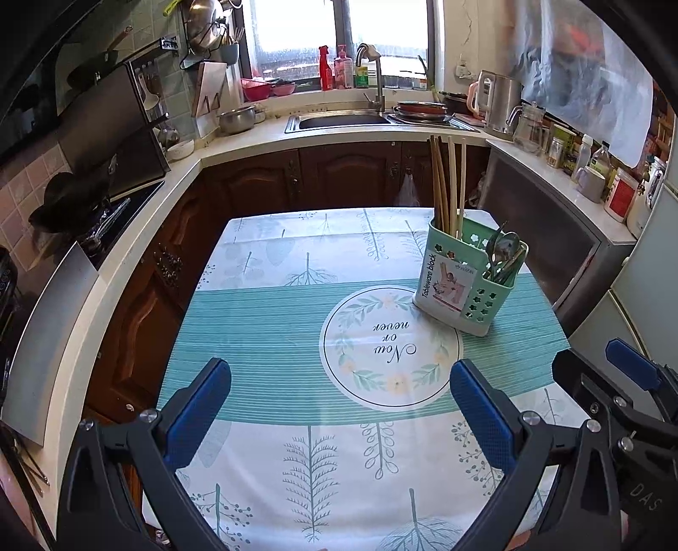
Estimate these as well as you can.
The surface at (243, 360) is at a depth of 14 in.
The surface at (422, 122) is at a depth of 42 in.
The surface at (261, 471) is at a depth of 10 in.
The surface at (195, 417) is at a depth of 3 in.
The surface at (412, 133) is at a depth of 36 in.
